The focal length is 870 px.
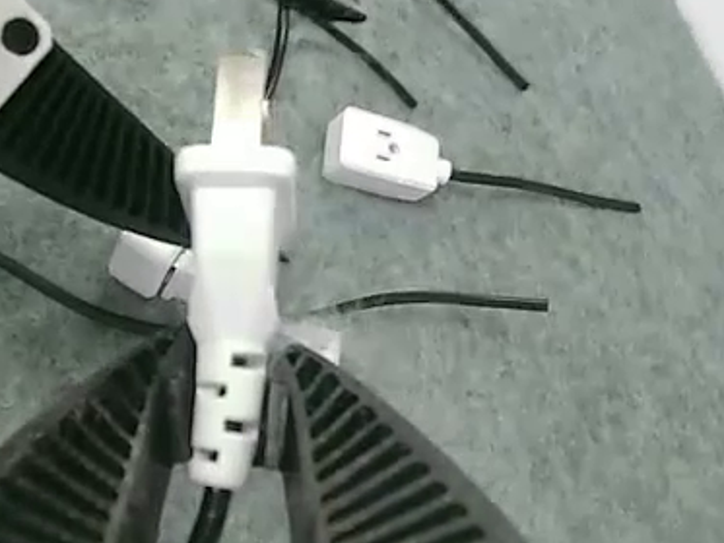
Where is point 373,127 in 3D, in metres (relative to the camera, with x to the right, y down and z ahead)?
(0.005, -0.063, 0.380)

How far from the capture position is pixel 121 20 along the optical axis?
1.174ft

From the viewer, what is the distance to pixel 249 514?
1.069ft

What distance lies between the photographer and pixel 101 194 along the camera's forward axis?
5.83 inches

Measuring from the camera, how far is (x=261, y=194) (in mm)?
117

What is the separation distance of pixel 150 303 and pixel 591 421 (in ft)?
0.688

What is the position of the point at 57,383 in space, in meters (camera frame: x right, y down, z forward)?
(-0.108, 0.040, 0.305)

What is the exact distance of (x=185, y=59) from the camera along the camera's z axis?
1.207 ft

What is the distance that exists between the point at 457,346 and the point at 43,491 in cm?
31.0

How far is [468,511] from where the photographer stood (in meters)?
0.094

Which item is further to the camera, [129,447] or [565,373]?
[565,373]

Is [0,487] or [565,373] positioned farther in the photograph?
[565,373]

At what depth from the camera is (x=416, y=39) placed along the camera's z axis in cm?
43.6

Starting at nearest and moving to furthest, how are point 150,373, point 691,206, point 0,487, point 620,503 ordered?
point 0,487 < point 150,373 < point 620,503 < point 691,206

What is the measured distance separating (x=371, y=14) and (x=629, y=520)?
0.262 metres

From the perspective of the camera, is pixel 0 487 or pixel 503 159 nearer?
pixel 0 487

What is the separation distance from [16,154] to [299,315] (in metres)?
0.227

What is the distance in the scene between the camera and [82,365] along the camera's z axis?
12.27 inches

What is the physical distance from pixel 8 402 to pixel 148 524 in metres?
0.217

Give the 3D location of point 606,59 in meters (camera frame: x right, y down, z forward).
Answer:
(0.137, -0.120, 0.499)

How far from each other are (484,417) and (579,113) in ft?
0.603

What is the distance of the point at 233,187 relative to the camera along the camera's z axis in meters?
0.117

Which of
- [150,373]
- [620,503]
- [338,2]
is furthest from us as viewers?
[620,503]
